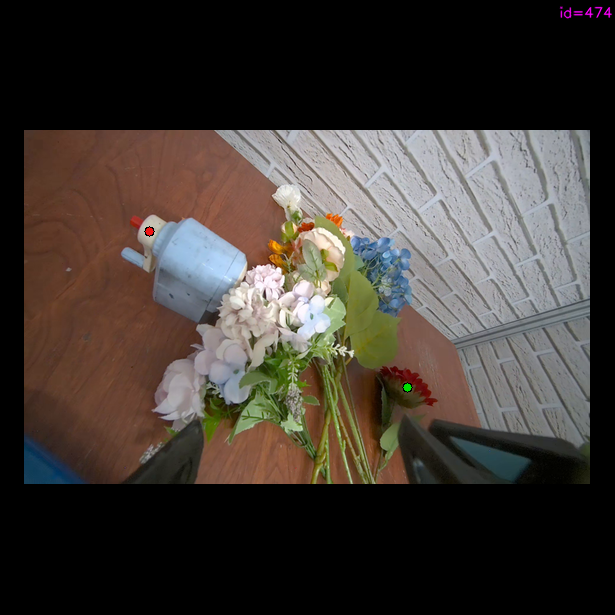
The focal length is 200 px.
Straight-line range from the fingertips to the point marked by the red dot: 18.1 centimetres.
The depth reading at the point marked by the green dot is 34.8 centimetres.
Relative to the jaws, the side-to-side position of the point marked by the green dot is 18.8 centimetres right.
